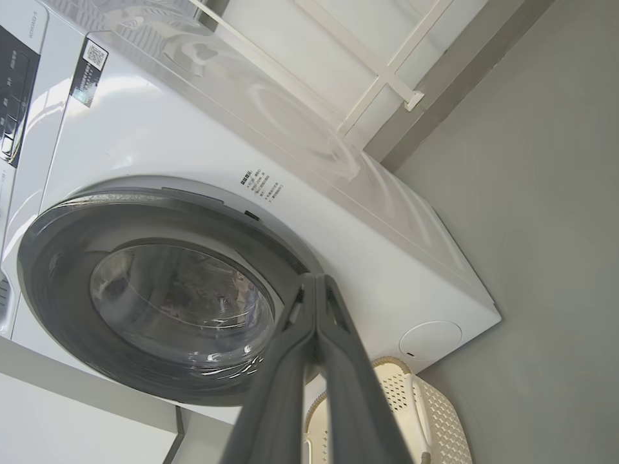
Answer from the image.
How far away does the dark QR sticker near <95, 57> sit from the point where this was shot? Report lengths in mm. approx. 311 mm
Which is farther from the spot the photo was taken from, the surface at <216, 404> or the surface at <6, 176>? the surface at <216, 404>
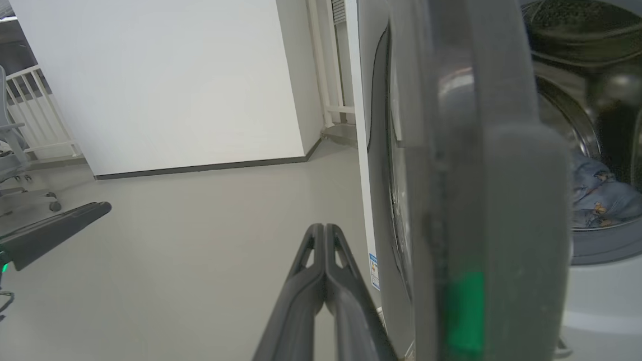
How far away does the surface at <587, 289> sit from the point where this was shot? Report lengths in mm. approx. 297 mm
Which is farther from the spot the photo was taken from, the surface at <620, 83> or the surface at <573, 99>? the surface at <573, 99>
